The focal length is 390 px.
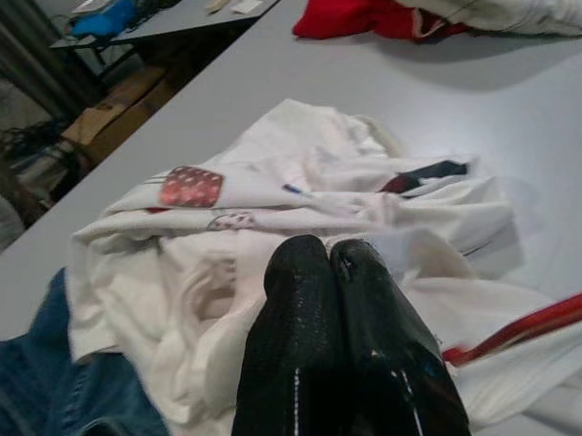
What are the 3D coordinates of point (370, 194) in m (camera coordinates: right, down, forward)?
(0.055, -0.016, 0.274)

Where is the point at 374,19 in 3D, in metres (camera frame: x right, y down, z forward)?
(0.113, -0.270, 0.533)

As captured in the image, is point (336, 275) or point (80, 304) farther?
point (80, 304)

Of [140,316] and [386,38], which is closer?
[140,316]

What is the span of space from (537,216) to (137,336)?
291mm

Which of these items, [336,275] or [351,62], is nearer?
[336,275]

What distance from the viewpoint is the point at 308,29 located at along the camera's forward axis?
2.038 feet

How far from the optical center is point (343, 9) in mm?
555

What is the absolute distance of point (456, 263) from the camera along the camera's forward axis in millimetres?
253

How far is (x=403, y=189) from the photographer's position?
0.932 feet

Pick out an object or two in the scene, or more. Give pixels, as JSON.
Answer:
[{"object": "white shirt", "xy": [301, 184]}]

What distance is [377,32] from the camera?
0.540m

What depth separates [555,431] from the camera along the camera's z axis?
19.5cm

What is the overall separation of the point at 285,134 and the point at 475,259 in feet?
0.769

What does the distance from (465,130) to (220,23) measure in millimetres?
728

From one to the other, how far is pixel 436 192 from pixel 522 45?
24.6 centimetres

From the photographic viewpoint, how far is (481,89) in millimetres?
386

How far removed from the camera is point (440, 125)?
38.0 cm
